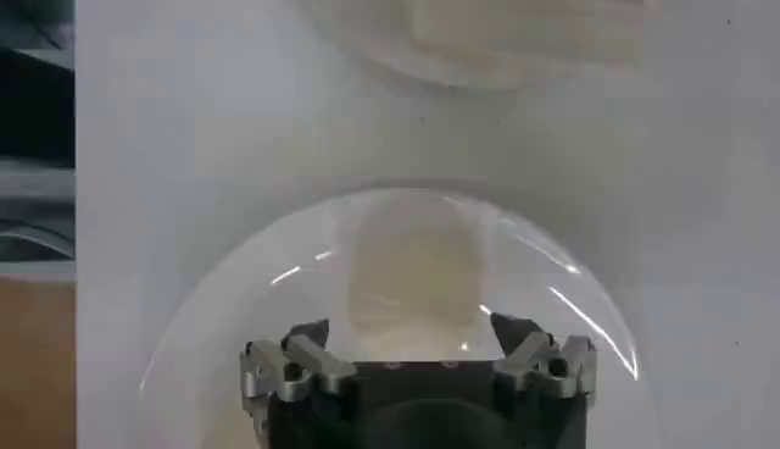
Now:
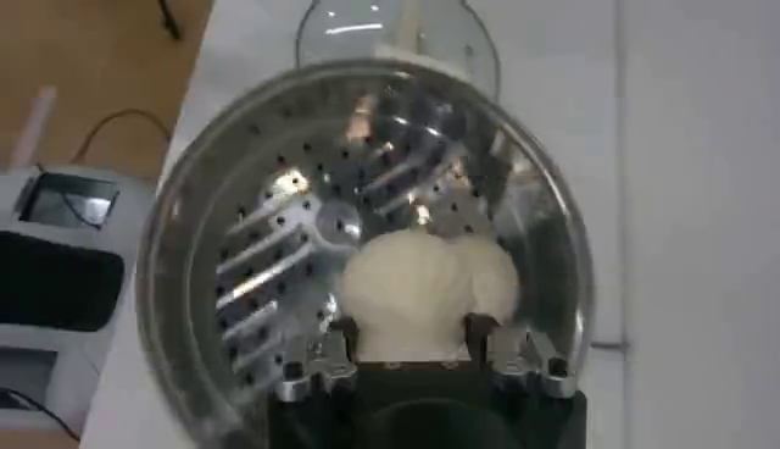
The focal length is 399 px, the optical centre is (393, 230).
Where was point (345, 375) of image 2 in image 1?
on the gripper
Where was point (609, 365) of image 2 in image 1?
out of view
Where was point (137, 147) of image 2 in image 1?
out of view
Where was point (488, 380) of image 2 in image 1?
on the gripper
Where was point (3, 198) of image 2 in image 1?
out of view
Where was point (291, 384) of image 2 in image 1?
on the gripper
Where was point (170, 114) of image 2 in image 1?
out of view
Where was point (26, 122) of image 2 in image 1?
out of view
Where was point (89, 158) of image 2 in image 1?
out of view
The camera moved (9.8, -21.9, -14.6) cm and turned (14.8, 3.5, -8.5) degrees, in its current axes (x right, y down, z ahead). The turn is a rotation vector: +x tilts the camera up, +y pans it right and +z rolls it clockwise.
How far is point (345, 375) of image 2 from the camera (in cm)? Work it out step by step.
In image 1: it moves with the camera, so can't triangulate
Estimated depth ≈ 12.5 cm
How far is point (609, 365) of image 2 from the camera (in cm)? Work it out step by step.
In image 1: out of view, so can't triangulate
Estimated depth ≈ 48.8 cm
